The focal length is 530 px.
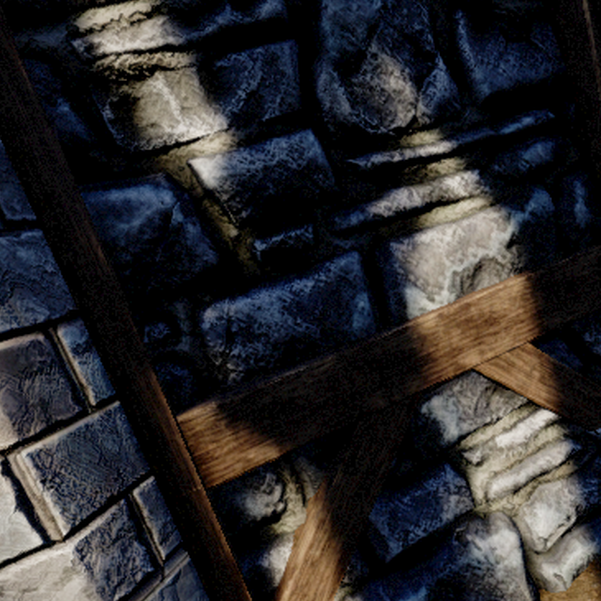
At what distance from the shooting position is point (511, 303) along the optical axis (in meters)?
2.17

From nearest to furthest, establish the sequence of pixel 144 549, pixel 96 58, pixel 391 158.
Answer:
pixel 144 549 → pixel 96 58 → pixel 391 158

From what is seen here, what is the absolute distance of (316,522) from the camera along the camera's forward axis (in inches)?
73.5

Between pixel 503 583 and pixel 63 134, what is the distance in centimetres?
237

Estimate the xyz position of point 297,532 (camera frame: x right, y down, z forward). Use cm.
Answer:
(-1, 91, 195)

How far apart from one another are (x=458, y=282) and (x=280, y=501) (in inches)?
45.2

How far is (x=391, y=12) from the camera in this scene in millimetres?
2205

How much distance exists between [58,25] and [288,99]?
765mm

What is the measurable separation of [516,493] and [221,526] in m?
1.34

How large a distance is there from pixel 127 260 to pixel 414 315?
42.3 inches

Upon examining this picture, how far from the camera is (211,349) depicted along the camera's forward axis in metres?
1.96

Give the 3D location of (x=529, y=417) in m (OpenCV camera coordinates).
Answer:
(1.05, 0.54, 2.27)

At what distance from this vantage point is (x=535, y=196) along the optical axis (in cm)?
232

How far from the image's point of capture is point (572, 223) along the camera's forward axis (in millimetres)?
2385

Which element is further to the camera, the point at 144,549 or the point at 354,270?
the point at 354,270

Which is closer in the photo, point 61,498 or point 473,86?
point 61,498

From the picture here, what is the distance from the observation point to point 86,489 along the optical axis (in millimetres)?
1337

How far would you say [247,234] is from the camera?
83.5 inches

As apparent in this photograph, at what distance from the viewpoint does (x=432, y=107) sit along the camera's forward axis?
227 centimetres

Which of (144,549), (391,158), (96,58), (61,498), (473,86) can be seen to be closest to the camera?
(61,498)

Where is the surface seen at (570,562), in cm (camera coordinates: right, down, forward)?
(124, 120, 216)

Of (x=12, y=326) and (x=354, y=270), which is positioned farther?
(x=354, y=270)

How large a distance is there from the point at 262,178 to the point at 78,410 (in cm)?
107
